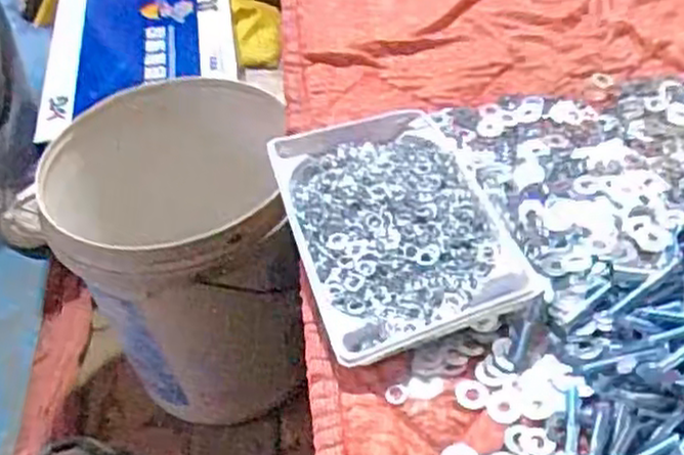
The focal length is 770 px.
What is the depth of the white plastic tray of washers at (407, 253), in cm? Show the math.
Opposite edges: (362, 119), (442, 337)
True size ≈ 18.8 cm
Size in pixels = sqrt((442 - 362)^2 + (337 - 119)^2) = 232 px
Distance from the camera = focal length * true size / size in pixels = 770 * 18.8 / 232 = 62.4 cm
